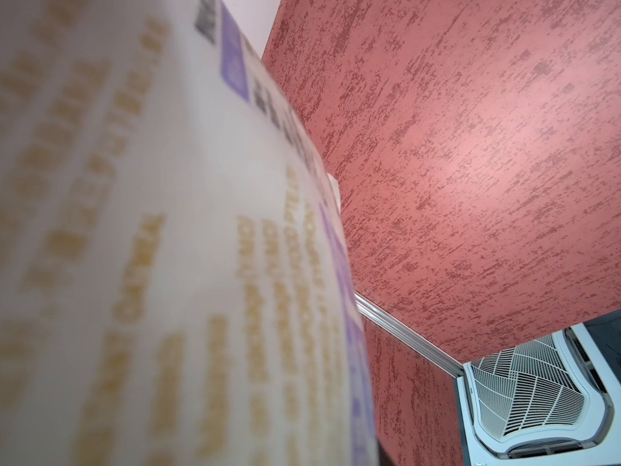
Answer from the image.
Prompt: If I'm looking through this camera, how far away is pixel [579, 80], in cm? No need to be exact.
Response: It's about 44 centimeters away.

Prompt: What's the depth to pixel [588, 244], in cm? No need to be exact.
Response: Depth: 57 centimeters.

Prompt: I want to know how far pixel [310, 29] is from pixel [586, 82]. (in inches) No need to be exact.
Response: Roughly 18 inches.

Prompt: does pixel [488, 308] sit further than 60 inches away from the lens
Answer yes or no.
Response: No.

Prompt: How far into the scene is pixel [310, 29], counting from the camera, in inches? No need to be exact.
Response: 20 inches or so.

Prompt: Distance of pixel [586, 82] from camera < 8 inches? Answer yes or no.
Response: No.

